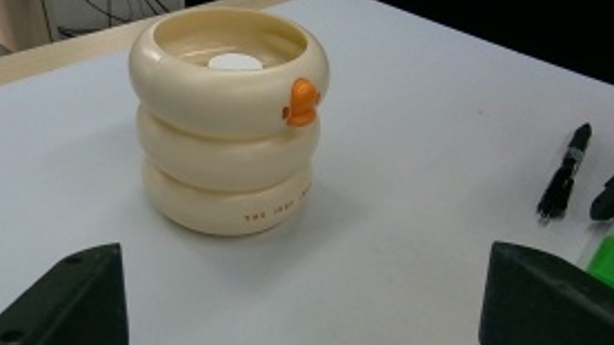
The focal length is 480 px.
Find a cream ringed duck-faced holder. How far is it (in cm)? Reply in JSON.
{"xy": [230, 121], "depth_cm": 22.0}
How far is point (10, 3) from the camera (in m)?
1.631
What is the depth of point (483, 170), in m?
0.348
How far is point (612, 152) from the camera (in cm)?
38.0
